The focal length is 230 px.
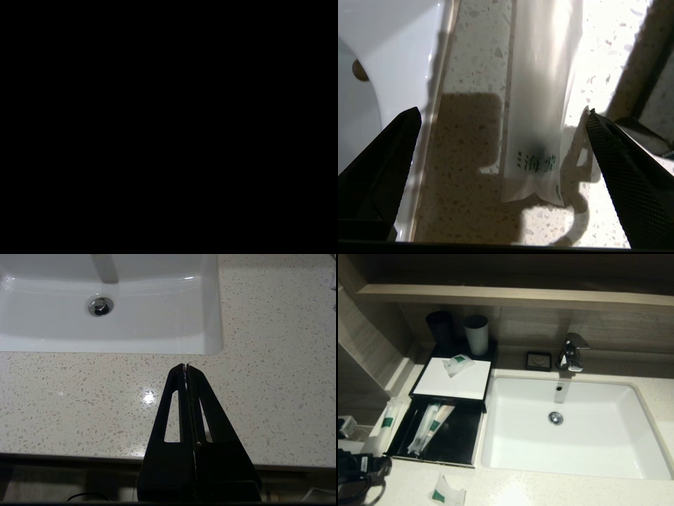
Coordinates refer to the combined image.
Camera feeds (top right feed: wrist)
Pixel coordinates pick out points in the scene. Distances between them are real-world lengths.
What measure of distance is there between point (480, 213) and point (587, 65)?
0.11 m

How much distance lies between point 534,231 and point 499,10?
13.9 cm

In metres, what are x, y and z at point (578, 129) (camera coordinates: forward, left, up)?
(0.137, -0.042, -0.002)

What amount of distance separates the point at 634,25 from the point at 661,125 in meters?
0.06

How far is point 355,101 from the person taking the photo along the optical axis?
775 mm

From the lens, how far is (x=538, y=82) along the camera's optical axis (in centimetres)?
12.2

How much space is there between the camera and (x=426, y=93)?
0.35 meters

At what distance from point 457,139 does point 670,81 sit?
11.2 centimetres

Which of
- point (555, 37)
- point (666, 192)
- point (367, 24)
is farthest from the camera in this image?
point (367, 24)

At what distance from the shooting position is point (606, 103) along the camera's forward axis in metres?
0.13

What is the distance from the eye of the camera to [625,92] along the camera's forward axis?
13.1cm

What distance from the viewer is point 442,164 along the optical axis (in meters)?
0.14

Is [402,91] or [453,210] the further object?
[402,91]

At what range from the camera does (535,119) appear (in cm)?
12.6

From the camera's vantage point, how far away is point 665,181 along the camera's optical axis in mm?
80

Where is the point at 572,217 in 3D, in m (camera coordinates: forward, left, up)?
(0.150, -0.043, -0.059)

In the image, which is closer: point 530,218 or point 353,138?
point 530,218
